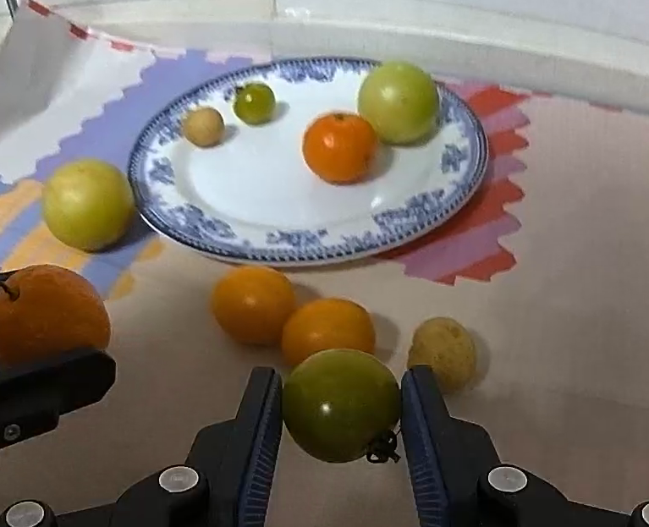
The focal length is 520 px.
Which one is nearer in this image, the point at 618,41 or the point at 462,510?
the point at 462,510

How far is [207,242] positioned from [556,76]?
266mm

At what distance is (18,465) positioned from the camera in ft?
0.588

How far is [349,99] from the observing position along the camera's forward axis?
35.4cm

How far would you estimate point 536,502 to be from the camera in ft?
0.230

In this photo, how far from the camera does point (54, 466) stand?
7.09 inches

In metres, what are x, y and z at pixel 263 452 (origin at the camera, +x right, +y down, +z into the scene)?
(-0.011, 0.035, 0.092)

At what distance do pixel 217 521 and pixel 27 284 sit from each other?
0.096m

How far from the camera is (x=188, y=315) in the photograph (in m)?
0.234

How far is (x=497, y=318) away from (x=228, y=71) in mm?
300

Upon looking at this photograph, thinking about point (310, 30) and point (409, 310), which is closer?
point (409, 310)

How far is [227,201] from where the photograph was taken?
28.6cm

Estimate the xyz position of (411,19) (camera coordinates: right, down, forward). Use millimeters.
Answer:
(65, -182, 356)

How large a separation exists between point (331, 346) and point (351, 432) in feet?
0.260

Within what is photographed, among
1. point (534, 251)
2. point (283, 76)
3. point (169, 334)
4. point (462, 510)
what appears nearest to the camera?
point (462, 510)

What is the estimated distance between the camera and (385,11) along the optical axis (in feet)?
1.182

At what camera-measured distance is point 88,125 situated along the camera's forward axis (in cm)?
37.5
